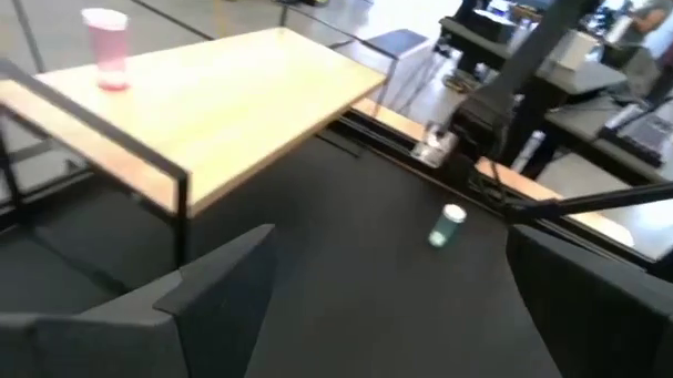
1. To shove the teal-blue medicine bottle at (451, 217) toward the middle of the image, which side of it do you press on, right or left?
Right.
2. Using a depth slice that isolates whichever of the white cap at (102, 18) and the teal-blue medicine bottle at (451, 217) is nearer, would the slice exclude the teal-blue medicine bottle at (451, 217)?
Yes.
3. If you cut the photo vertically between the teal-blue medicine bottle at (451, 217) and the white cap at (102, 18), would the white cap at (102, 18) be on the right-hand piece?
No.
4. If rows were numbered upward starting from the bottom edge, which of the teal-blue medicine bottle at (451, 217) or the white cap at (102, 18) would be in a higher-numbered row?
The white cap.
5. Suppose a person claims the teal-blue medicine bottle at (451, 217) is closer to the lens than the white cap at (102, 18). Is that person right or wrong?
Wrong.
